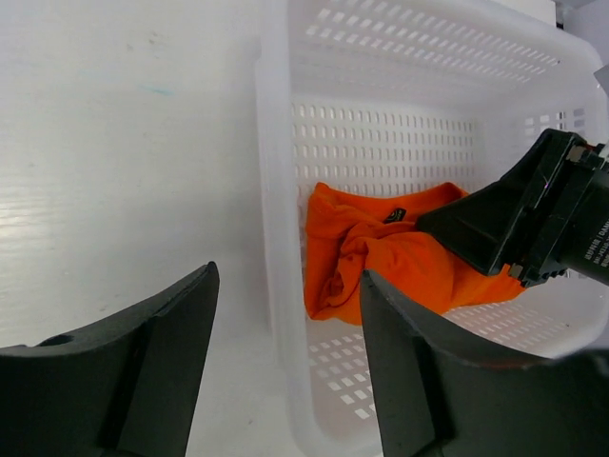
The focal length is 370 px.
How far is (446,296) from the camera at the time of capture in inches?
10.57

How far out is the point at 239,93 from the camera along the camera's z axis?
26.7cm

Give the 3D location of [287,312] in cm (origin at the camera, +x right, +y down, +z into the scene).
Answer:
(-0.7, 4.0, 18.1)

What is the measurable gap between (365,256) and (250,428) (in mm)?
156

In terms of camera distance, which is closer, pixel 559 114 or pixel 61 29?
pixel 61 29

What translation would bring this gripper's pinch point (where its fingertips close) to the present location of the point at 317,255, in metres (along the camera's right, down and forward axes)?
(0.016, 0.001, 0.127)

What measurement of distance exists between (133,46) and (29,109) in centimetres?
7.2

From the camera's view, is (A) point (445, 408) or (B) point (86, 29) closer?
(A) point (445, 408)

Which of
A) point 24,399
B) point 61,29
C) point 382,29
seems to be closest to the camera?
point 24,399

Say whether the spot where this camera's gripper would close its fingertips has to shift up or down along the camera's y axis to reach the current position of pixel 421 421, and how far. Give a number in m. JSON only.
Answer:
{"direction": "down", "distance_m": 0.021}

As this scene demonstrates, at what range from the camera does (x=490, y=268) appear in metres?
0.246

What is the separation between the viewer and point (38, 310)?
20.8cm

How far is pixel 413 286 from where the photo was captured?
253 millimetres

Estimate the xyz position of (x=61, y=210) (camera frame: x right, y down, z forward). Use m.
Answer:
(-0.139, -0.012, 0.213)

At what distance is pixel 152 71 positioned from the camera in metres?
0.237

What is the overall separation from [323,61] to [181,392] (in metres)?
0.238

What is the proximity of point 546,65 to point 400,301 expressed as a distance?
1.057 feet

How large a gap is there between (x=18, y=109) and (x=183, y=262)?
125 millimetres

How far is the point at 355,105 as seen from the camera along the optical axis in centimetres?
32.0

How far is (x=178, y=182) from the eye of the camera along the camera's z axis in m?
0.246

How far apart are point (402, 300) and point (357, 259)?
0.142m

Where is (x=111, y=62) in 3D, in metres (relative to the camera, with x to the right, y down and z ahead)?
(-0.117, -0.103, 0.225)

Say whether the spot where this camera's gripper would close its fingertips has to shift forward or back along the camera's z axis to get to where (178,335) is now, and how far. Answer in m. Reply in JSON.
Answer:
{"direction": "back", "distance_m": 0.044}

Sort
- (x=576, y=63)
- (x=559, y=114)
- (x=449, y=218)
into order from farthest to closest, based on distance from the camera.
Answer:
(x=559, y=114) > (x=576, y=63) > (x=449, y=218)

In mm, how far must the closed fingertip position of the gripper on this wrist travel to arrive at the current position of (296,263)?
30

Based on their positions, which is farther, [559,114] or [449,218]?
[559,114]

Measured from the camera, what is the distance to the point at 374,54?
10.56 inches
